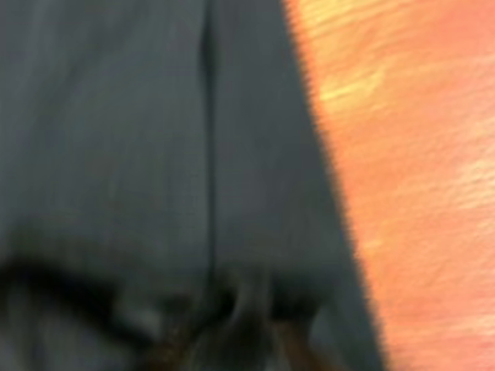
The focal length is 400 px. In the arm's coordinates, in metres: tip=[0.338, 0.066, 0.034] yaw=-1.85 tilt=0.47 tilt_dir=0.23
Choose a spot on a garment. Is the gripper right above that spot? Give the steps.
Garment: at (82, 132)
Spot straight below the gripper: (267, 293)
Gap right in the image ≈ -0.074 m
Gap up in the image ≈ 0.057 m
Image right, in the arm's axes = (cos(yaw), sin(yaw)) = (cos(-1.85), sin(-1.85)) = (-0.276, -0.961)
Image up, in the arm's axes = (-sin(yaw), cos(yaw)) = (0.961, -0.276)
Move = gap right × image right + gap up × image up = -0.074 × (-0.276, -0.961) + 0.057 × (0.961, -0.276) = (0.075, 0.055) m
New position = tip + move = (0.338, 0.066) + (0.075, 0.055) = (0.413, 0.121) m
Distance to move = √(0.075² + 0.055²) = 0.093 m
Lined up (within 0.02 m)? 0.093 ≥ 0.02, so no
